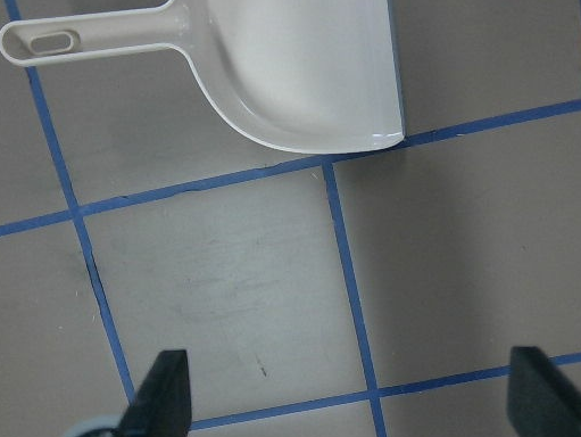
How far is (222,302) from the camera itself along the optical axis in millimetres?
508

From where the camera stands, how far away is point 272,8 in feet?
1.47

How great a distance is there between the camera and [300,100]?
457 mm

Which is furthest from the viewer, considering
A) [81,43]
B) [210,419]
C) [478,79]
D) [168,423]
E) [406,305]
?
[210,419]

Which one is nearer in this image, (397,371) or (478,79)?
(478,79)

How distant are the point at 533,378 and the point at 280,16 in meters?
0.39

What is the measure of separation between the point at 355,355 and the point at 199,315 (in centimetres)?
15.5

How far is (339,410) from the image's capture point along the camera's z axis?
52.2 cm

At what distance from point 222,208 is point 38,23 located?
204 millimetres

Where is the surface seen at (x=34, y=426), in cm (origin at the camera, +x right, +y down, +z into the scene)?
(-26.0, 21.1, 54.8)

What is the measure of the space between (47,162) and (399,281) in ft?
1.12

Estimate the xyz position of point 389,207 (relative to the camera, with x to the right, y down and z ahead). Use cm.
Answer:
(9.0, -1.0, 48.0)

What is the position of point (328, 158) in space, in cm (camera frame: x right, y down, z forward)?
(3.4, -5.4, 47.7)

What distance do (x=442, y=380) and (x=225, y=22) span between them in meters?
0.39

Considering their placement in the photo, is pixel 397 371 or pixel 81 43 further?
pixel 397 371

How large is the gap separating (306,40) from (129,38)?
142 mm

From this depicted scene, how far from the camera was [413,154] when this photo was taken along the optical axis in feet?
1.54

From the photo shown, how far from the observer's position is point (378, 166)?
18.66 inches

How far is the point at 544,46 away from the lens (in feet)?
1.46

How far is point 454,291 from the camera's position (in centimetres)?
49.0

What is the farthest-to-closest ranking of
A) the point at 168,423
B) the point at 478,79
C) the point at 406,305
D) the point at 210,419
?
the point at 210,419
the point at 406,305
the point at 478,79
the point at 168,423

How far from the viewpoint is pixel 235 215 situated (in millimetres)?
491

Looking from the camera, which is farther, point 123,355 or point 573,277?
point 123,355
